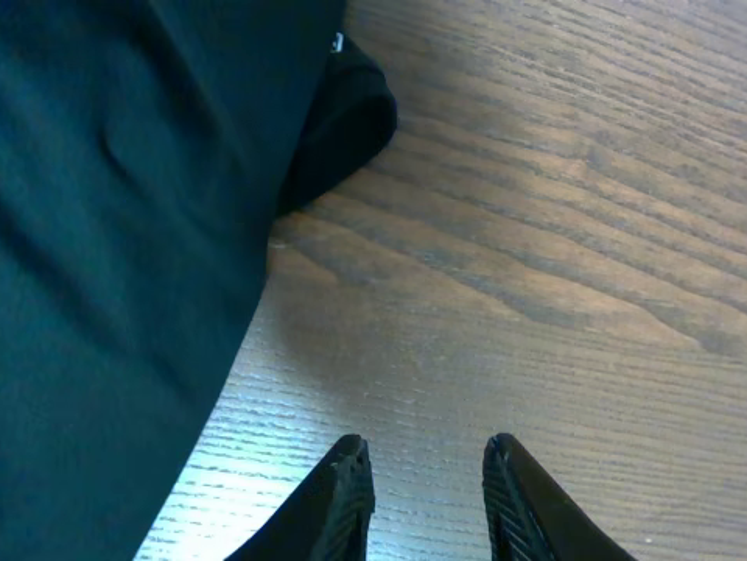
[INFO] the black garment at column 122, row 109 forward distance from tips along the approach axis (millimeters): 87
[INFO] lateral correction for the black garment (millimeters): left: 91
[INFO] the black garment above/below tool axis (wrist cam) (millimeters): up: 52
